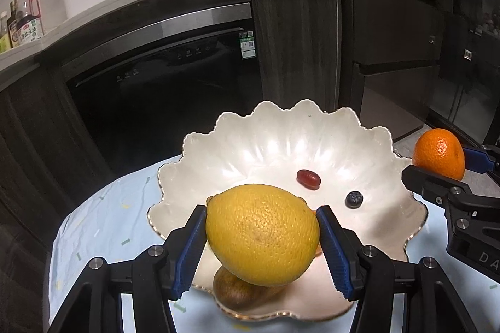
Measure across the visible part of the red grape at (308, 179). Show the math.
True span ≈ 3.3 cm
Endpoints: (296, 173), (320, 185)
Span in pixels = √((320 − 296)² + (185 − 173)²) = 27 px
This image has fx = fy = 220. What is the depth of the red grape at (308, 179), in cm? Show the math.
Depth = focal length × true span ÷ span in pixels = 220 × 3.3 ÷ 27 = 26.9 cm
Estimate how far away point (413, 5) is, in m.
0.574
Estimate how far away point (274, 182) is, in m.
0.287
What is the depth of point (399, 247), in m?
0.148
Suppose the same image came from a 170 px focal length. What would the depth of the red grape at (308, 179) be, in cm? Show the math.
Depth = focal length × true span ÷ span in pixels = 170 × 3.3 ÷ 27 = 20.8 cm
